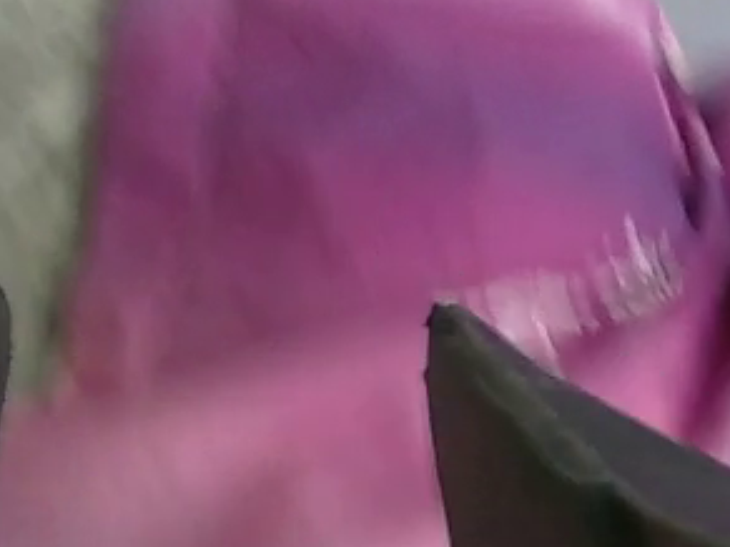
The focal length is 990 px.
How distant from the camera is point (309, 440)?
0.838ft

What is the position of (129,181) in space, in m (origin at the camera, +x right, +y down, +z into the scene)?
(-0.090, -0.035, 0.365)

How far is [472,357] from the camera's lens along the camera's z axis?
0.12m

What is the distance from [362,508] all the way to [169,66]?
0.19m

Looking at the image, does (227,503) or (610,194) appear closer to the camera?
(227,503)

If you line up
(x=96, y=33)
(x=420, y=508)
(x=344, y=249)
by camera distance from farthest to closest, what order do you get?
(x=96, y=33) > (x=344, y=249) > (x=420, y=508)

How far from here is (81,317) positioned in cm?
36.1

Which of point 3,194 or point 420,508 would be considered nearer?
point 420,508

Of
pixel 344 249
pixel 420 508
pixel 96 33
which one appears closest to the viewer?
pixel 420 508

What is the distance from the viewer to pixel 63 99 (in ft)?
1.19

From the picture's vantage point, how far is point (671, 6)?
74.7 centimetres

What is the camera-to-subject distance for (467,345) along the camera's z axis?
0.414ft

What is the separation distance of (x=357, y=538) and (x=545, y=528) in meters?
0.15

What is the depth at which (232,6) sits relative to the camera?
0.35 metres

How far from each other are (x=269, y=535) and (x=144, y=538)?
3.3 centimetres

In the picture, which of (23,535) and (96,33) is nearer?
(23,535)

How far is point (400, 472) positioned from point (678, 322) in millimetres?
110

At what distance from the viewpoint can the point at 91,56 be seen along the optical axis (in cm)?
37.4

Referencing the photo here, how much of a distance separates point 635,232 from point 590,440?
0.23m

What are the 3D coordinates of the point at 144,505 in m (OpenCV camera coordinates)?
(-0.056, 0.059, 0.248)

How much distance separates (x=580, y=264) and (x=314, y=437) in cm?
10.6

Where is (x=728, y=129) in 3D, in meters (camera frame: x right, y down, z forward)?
(0.124, -0.050, 0.348)

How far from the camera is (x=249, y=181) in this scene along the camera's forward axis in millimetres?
340
